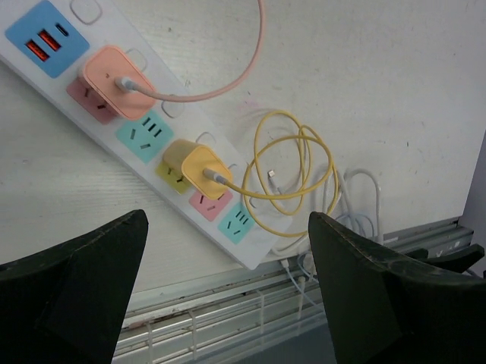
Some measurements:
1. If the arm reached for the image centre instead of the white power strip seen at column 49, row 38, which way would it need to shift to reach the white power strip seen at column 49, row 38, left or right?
left
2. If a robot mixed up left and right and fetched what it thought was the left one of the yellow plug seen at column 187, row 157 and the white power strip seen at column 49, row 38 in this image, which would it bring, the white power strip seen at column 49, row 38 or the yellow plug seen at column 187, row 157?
the yellow plug
